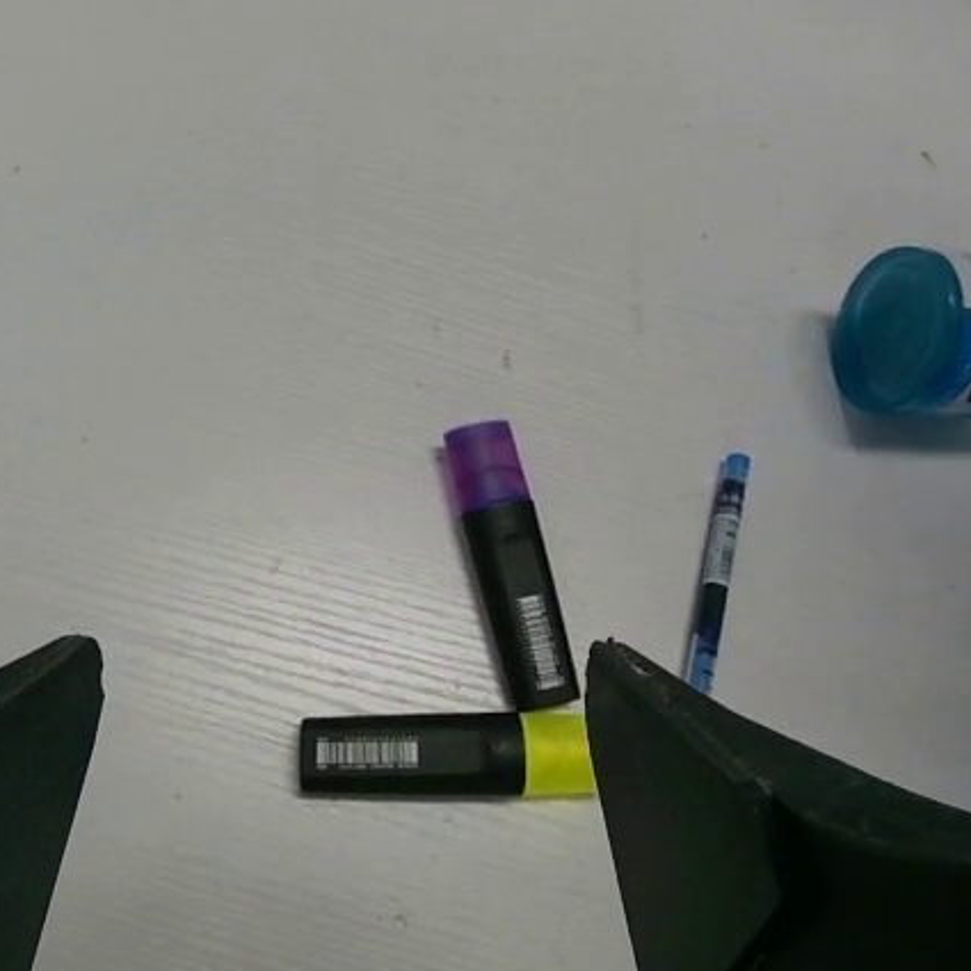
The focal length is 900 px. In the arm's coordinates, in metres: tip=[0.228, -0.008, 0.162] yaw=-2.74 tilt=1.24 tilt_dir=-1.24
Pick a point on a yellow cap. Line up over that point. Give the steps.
Yellow cap: pixel (558, 752)
Going straight down, the gripper lands at: (265, 766)
Gap right in the image ≈ 0.094 m
Gap up in the image ≈ 0.005 m
Image right, in the arm's axes = (cos(yaw), sin(yaw)) = (cos(-2.74), sin(-2.74)) = (-0.920, -0.391)
Image up, in the arm's axes = (-sin(yaw), cos(yaw)) = (0.391, -0.920)
Move = gap right × image right + gap up × image up = 0.094 × (-0.920, -0.391) + 0.005 × (0.391, -0.920) = (-0.085, -0.041) m
Target = tip + move = (0.228, -0.008) + (-0.085, -0.041) = (0.143, -0.049) m
Distance to move = √((-0.085)² + (-0.041)²) = 0.094 m
Lined up before moving (within 0.02 m)? 0.094 ≥ 0.02, so no
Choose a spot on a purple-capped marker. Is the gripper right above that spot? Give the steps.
Purple-capped marker: pixel (496, 519)
Going straight down, the gripper lands at: (265, 766)
Gap right in the image ≈ 0.076 m
Gap up in the image ≈ 0.084 m
Image right, in the arm's axes = (cos(yaw), sin(yaw)) = (cos(-2.74), sin(-2.74)) = (-0.920, -0.391)
Image up, in the arm's axes = (-sin(yaw), cos(yaw)) = (0.391, -0.920)
Move = gap right × image right + gap up × image up = 0.076 × (-0.920, -0.391) + 0.084 × (0.391, -0.920) = (-0.037, -0.107) m
Target = tip + move = (0.228, -0.008) + (-0.037, -0.107) = (0.191, -0.115) m
Distance to move = √((-0.037)² + (-0.107)²) = 0.113 m
Lined up (within 0.02 m)? 0.113 ≥ 0.02, so no
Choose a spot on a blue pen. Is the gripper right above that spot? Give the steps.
Blue pen: pixel (716, 576)
Going straight down, the gripper lands at: (265, 766)
Gap right in the image ≈ 0.161 m
Gap up in the image ≈ 0.071 m
Image right, in the arm's axes = (cos(yaw), sin(yaw)) = (cos(-2.74), sin(-2.74)) = (-0.920, -0.391)
Image up, in the arm's axes = (-sin(yaw), cos(yaw)) = (0.391, -0.920)
Move = gap right × image right + gap up × image up = 0.161 × (-0.920, -0.391) + 0.071 × (0.391, -0.920) = (-0.120, -0.128) m
Target = tip + move = (0.228, -0.008) + (-0.120, -0.128) = (0.108, -0.136) m
Distance to move = √((-0.120)² + (-0.128)²) = 0.175 m
Lined up (within 0.02 m)? 0.175 ≥ 0.02, so no
